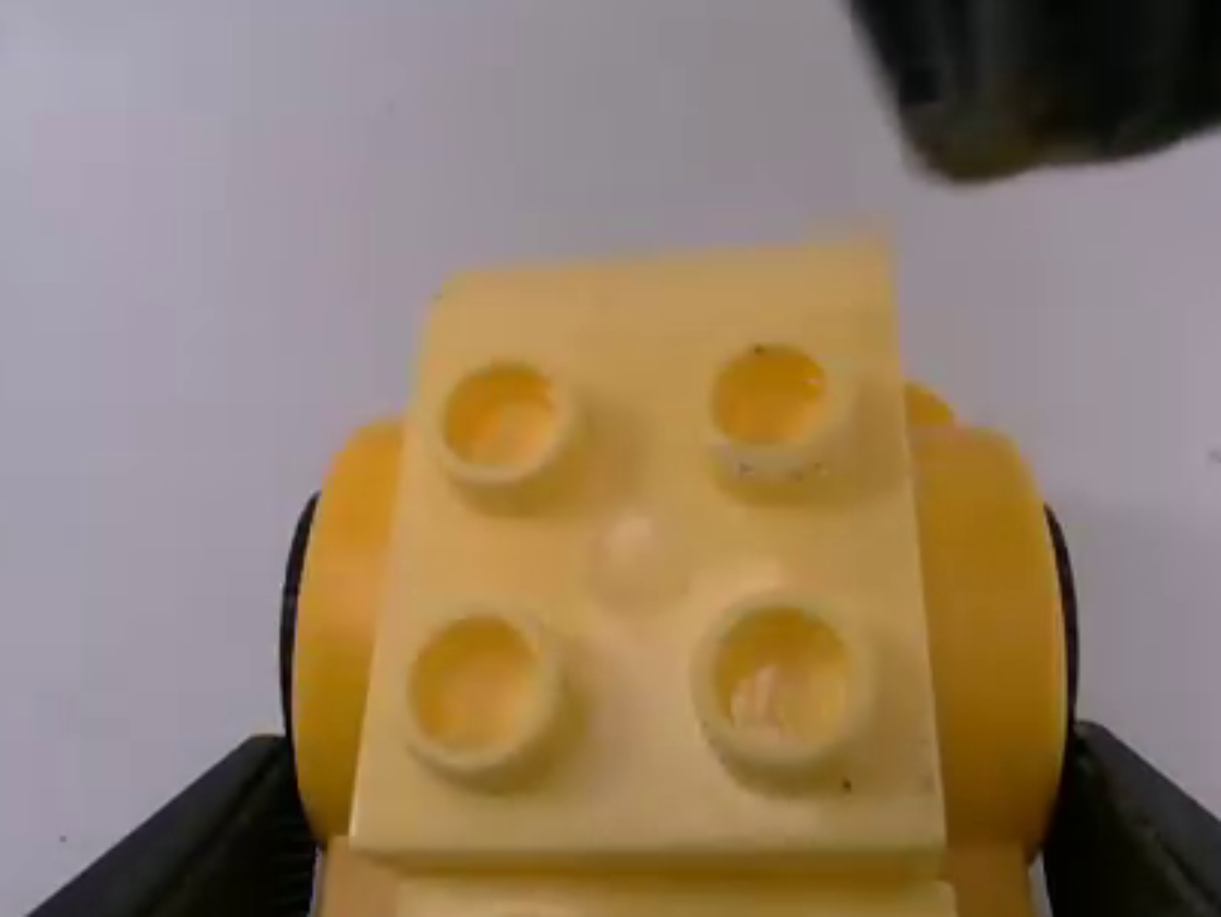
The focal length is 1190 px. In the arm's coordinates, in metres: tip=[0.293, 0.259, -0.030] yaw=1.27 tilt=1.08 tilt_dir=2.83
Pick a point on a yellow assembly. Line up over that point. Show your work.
Yellow assembly: pixel (636, 566)
Going straight down, the gripper lands at: (670, 801)
Offset right in the image: about -0.003 m
Offset up in the image: about 0.005 m
Image right, in the arm's axes = (cos(yaw), sin(yaw)) = (cos(1.27), sin(1.27)) = (0.296, 0.955)
Image up, in the arm's axes = (-sin(yaw), cos(yaw)) = (-0.955, 0.296)
Move = offset right * image right + offset up * image up = -0.003 * (0.296, 0.955) + 0.005 * (-0.955, 0.296) = (-0.006, -0.001) m
Goal = tip + move = (0.293, 0.259) + (-0.006, -0.001) = (0.287, 0.258) m
Distance to move = sqrt((-0.006)^2 + (-0.001)^2) = 0.006 m
Already lined up (within 0.02 m)? 0.006 < 0.02, so yes
